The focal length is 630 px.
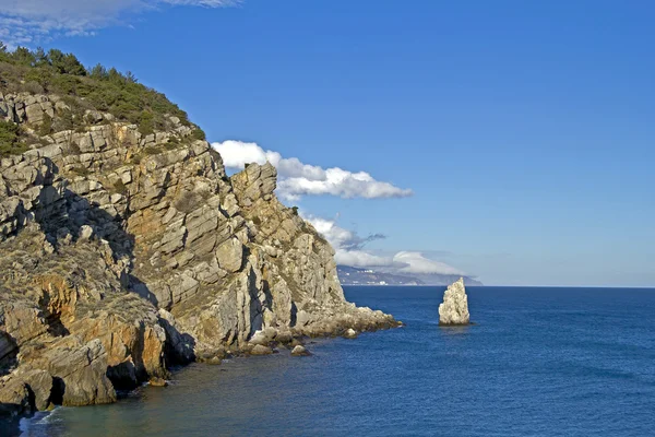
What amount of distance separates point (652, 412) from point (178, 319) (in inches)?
1967

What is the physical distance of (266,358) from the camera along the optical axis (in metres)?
73.6

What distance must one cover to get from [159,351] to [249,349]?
64.2 ft

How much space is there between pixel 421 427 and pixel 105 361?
25.1 meters

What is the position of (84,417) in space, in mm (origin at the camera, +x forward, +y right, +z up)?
(44250, -17051, -13985)

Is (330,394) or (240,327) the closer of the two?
(330,394)

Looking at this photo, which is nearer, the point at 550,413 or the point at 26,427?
the point at 26,427

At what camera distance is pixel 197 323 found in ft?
243

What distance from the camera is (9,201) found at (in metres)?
55.9

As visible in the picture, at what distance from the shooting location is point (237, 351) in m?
75.4

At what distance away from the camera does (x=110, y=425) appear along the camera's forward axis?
141 feet

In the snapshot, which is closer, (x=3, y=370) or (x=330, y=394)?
(x=3, y=370)

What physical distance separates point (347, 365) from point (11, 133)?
48229 mm

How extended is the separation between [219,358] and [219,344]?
4255 millimetres

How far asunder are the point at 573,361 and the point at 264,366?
130 feet

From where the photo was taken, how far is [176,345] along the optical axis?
6750 centimetres

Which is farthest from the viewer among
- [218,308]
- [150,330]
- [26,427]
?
[218,308]

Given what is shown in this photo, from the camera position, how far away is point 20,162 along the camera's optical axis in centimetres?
6188

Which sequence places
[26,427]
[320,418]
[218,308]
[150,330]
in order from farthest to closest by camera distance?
[218,308] → [150,330] → [320,418] → [26,427]

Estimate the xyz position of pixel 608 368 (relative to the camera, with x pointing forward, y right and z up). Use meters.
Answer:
(74.62, 33.28, -17.77)

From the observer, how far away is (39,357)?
48.4 m

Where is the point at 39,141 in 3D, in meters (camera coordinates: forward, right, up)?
(79.69, -36.36, 9.73)

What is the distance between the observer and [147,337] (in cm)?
5725
